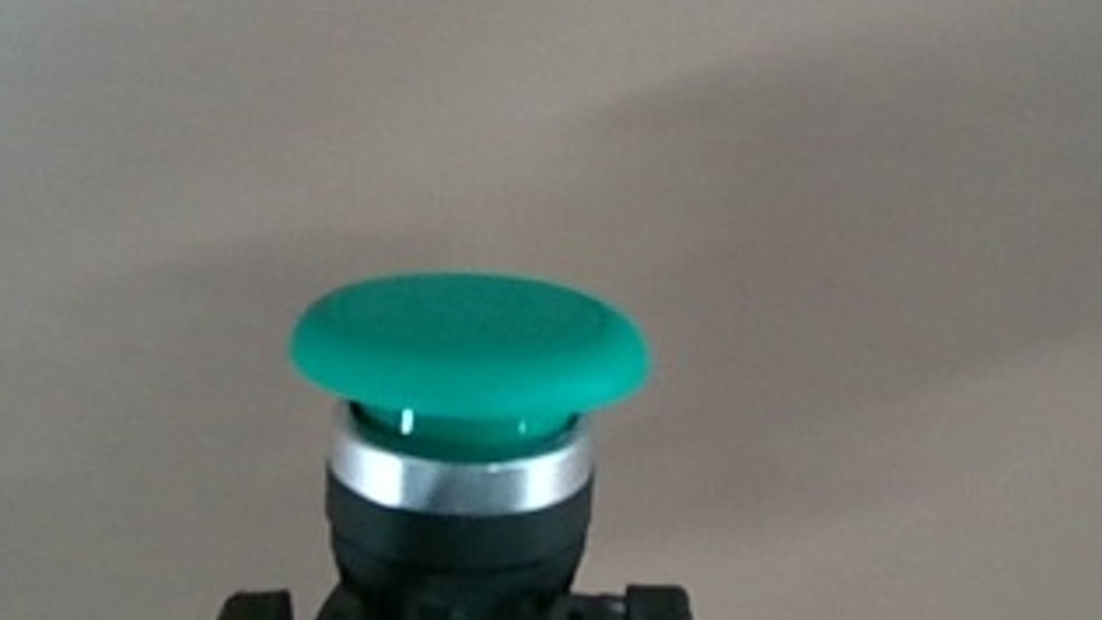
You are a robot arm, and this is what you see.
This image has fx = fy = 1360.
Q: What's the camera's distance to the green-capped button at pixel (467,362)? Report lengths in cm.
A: 13.9
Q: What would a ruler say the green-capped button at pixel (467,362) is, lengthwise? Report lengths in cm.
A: 3.7
